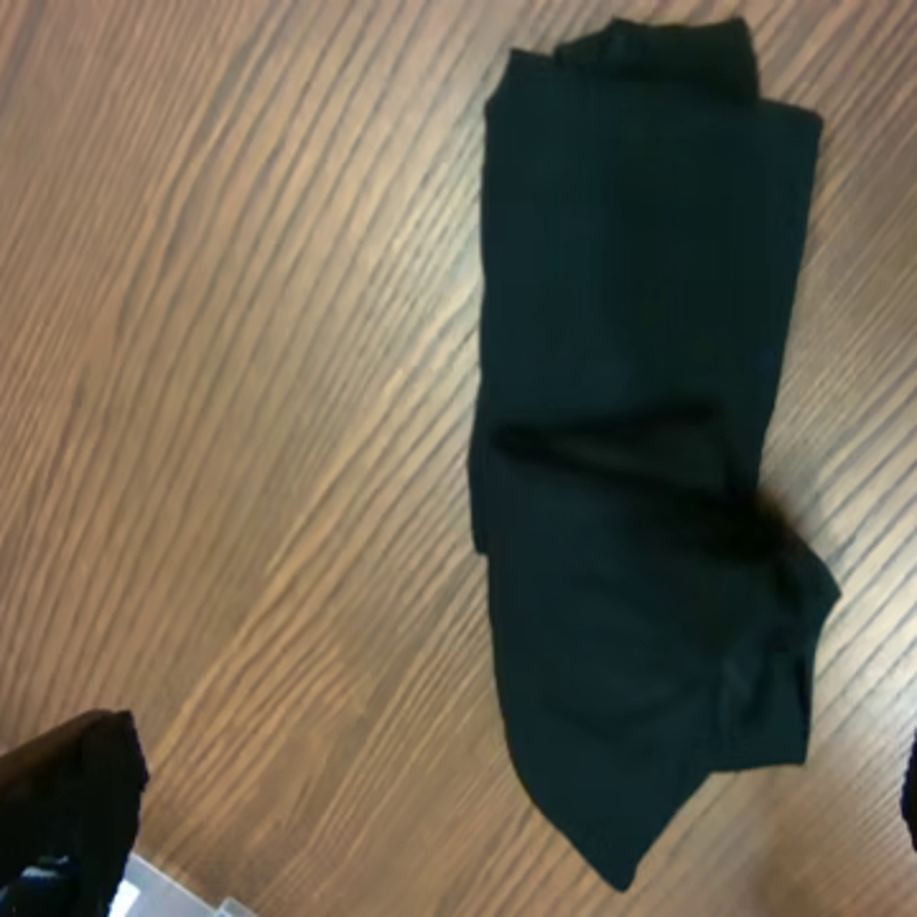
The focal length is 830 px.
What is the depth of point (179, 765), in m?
0.429
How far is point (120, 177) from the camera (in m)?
0.347
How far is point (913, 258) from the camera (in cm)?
30.4
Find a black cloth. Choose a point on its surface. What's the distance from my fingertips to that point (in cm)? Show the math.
Where the fingertips would meet: at (520, 758), depth: about 9.5 cm
Black cloth: at (663, 594), depth: about 33.6 cm
Ahead = object depth - fingertip depth = 33.6 - 9.5 = 24.1 cm
Right of the fingertips: about 5.8 cm
Down from the fingertips: about 2.2 cm
Straight-line distance = sqrt(ahead^2 + right^2 + down^2) = sqrt(24.1^2 + 5.8^2 + 2.2^2) = 24.9 cm
